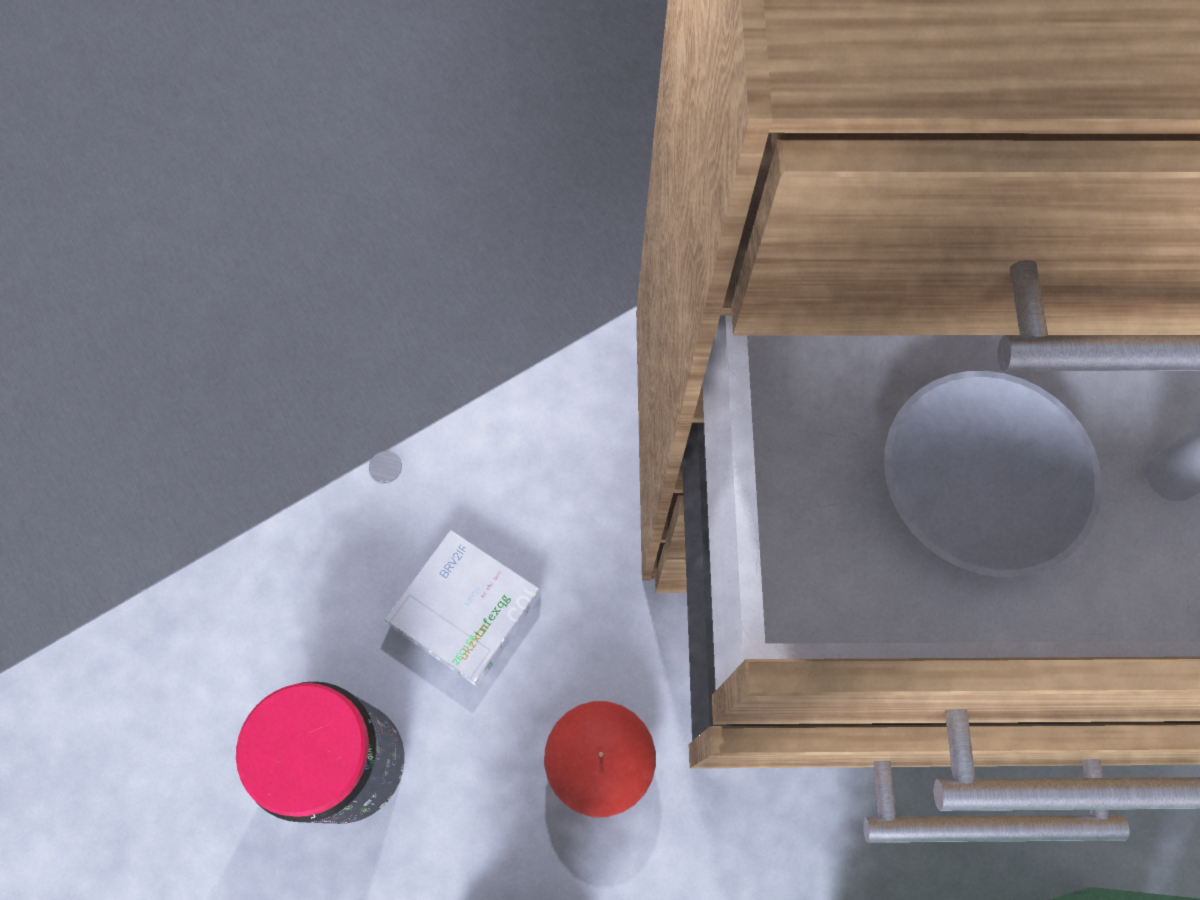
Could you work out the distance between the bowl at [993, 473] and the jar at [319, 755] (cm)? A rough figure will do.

41

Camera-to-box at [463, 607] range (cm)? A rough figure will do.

77

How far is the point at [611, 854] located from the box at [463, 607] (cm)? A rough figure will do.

20

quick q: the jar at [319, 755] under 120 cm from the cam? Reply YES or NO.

YES

